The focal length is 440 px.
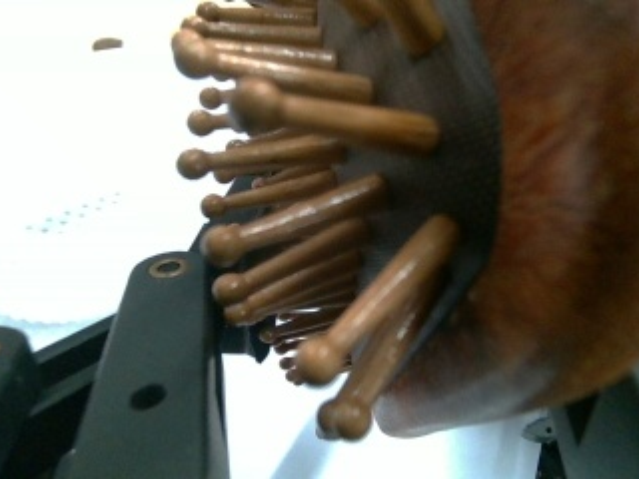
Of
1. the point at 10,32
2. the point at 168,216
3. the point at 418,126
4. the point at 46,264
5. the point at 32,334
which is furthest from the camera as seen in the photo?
the point at 10,32

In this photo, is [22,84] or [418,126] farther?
[22,84]

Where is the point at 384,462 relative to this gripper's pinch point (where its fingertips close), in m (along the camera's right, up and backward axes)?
(0.032, -0.147, -0.167)

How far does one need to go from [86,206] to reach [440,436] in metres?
0.288

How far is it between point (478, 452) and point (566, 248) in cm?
32.0

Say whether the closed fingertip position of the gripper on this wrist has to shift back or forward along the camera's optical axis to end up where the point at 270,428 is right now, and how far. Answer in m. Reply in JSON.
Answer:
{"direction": "forward", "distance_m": 0.149}

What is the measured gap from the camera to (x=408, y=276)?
0.060 metres

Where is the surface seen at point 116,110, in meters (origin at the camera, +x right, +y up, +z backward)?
(-0.161, 0.103, -0.351)

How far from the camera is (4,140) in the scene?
11.48 inches

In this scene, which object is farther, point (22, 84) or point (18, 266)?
point (22, 84)

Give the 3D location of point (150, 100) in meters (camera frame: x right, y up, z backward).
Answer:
(-0.143, 0.118, -0.375)

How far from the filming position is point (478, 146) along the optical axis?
5.5cm

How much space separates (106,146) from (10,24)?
0.142 meters

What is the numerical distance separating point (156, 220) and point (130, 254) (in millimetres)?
34

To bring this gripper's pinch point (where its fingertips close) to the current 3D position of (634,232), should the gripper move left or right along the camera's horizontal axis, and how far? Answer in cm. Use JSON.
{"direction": "right", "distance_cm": 2.1}

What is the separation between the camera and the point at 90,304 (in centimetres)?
25.0

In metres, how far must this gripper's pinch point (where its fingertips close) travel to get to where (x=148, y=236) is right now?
0.225

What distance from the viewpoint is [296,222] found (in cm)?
7.5

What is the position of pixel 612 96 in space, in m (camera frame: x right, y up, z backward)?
(0.027, 0.013, -0.038)

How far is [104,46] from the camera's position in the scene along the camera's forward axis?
1.300 feet

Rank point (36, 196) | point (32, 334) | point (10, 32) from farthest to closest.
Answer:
point (10, 32) > point (36, 196) > point (32, 334)

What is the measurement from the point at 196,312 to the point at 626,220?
0.202ft

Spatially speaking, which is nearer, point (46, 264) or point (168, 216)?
point (46, 264)

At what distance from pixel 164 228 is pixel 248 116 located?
0.266 m

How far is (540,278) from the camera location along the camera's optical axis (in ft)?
0.156

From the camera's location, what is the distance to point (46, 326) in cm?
23.5

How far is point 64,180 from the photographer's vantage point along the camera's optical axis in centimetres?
29.4
